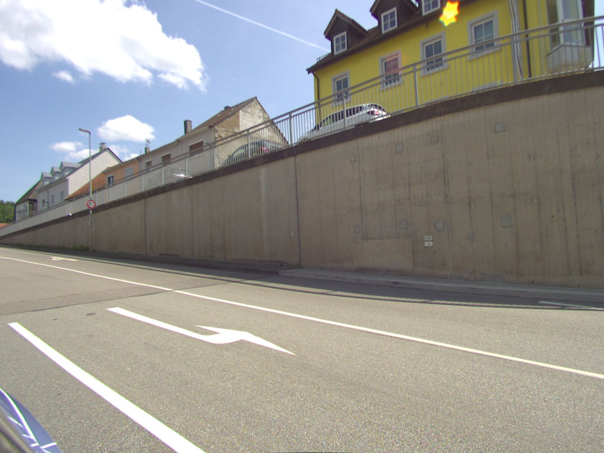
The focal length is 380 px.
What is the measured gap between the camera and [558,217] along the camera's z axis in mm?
8397

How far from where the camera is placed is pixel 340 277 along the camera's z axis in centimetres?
1073

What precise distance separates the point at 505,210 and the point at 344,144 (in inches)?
201

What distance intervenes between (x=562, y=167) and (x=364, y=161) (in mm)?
5060

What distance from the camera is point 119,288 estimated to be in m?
10.6

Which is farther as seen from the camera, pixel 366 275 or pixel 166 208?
pixel 166 208

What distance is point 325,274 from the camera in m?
11.4

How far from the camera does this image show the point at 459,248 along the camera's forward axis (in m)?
9.41

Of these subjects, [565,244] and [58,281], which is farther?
[58,281]

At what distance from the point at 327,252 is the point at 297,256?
1358mm

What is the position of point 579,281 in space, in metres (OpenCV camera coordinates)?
(6.18, 1.19, 8.14)

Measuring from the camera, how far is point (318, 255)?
12.5 m

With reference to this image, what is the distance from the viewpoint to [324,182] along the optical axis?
1233cm

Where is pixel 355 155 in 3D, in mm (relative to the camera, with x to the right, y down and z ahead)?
(1664, -2123, 11554)

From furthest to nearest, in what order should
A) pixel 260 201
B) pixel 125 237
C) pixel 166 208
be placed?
pixel 125 237 > pixel 166 208 > pixel 260 201

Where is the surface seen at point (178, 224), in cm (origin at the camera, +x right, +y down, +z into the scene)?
(-606, -9, 1885)

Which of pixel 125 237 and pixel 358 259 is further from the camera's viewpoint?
pixel 125 237

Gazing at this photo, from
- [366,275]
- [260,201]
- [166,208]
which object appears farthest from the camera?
[166,208]

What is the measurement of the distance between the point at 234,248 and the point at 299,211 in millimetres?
3988

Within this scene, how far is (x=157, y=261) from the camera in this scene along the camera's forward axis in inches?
713

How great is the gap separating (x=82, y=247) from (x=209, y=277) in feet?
67.6

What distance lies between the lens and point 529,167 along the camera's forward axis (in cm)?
867

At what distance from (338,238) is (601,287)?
6.75m
